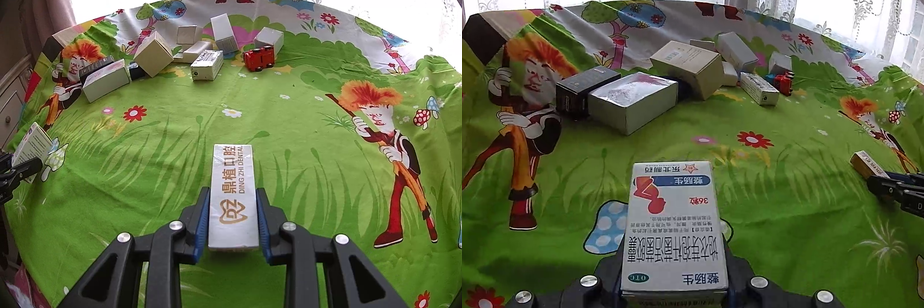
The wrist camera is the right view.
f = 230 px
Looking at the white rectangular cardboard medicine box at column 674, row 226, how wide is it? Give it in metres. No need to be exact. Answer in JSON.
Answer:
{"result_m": 0.04}
